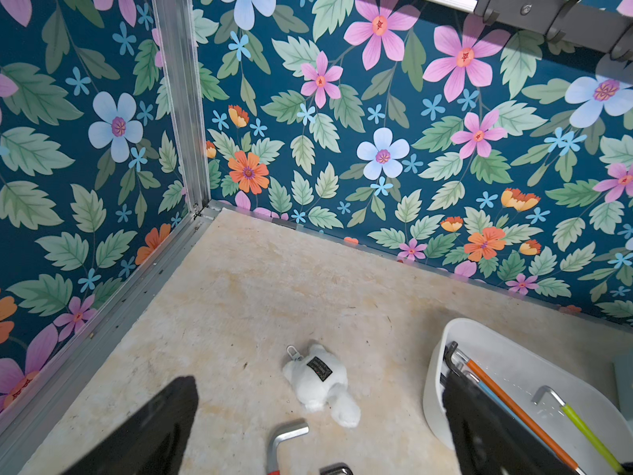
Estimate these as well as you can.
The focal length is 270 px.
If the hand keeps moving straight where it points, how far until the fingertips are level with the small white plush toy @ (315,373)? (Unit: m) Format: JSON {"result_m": 0.159}
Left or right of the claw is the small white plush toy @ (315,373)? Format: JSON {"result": "left"}
